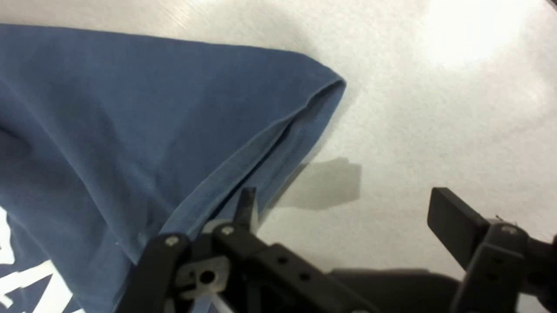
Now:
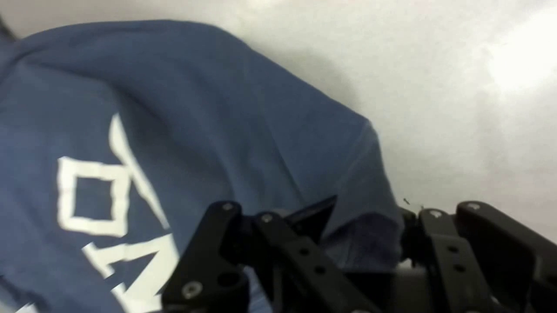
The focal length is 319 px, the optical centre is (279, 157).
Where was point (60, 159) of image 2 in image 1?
out of view
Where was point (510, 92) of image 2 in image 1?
[376, 87]
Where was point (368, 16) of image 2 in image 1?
[232, 16]
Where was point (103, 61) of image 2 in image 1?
out of view
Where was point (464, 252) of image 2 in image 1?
on the gripper
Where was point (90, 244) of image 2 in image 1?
out of view
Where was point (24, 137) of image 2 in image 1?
out of view
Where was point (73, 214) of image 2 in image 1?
out of view
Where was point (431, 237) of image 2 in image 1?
on the gripper
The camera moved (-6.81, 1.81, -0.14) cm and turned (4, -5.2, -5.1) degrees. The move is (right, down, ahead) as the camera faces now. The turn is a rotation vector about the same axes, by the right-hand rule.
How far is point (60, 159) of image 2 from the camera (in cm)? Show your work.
Same point in image 1: out of view, so can't triangulate
Depth by eye ≈ 31.4 cm
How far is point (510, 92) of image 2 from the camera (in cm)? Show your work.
Same point in image 1: (376, 87)
Lens distortion: small
Without the rotation = (376, 87) rotated by (-4, 5.2, 5.1) degrees = (412, 118)
Shift in x = 412 - 510 = -98 px
Pixels from centre = 412 - 279 = 133 px
Depth = (focal length · move right - pixels from centre · move ahead) / shift = (319 · (-6.81) - 133 · (-0.14)) / (-98) = (-2172.39 - (-18.62)) / (-98) = -2153.77 / (-98) = 22.0 cm
